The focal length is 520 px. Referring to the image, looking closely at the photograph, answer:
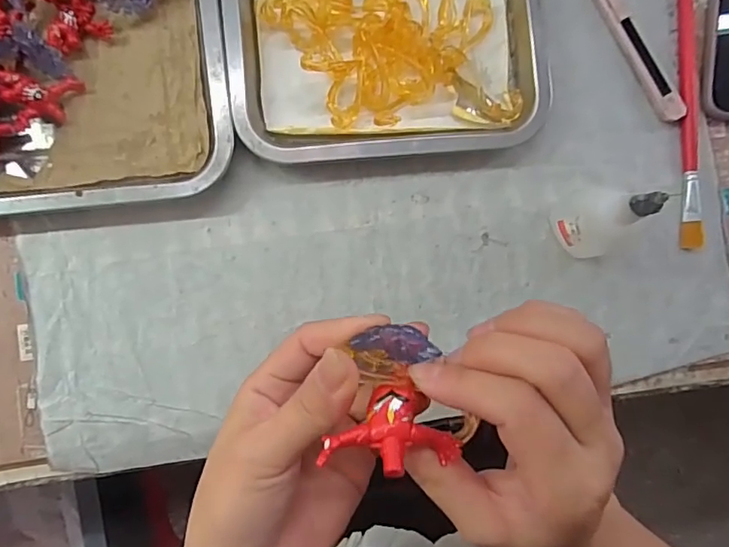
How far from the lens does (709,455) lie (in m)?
1.088

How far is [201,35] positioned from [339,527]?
30.4 cm

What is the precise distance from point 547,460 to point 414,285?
20.3 centimetres

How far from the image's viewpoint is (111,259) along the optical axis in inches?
13.57

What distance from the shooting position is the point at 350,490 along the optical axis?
21.7 cm

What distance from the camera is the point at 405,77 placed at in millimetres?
350

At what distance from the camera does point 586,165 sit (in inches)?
14.72

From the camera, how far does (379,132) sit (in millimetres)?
355

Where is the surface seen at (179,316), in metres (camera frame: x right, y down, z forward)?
(-0.123, 0.029, 0.345)

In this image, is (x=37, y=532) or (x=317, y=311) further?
(x=37, y=532)

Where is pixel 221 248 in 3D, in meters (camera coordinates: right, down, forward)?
(-0.096, -0.016, 0.350)

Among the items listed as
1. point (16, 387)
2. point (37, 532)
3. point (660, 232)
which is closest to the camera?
point (16, 387)

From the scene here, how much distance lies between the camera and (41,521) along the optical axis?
1.740ft

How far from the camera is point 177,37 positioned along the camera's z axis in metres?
0.355

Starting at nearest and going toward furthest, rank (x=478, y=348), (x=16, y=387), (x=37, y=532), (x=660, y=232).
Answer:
1. (x=478, y=348)
2. (x=16, y=387)
3. (x=660, y=232)
4. (x=37, y=532)

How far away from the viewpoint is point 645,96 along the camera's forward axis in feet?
1.234

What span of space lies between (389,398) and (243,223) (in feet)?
0.689

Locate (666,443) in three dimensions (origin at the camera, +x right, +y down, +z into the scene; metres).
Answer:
(0.634, 0.358, 1.080)

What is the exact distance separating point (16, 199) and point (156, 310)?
0.349 ft

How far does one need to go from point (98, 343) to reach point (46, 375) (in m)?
0.039

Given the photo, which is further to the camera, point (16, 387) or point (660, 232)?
point (660, 232)

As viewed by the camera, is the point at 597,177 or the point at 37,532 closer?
the point at 597,177

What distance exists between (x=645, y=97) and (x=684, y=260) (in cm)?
12.0
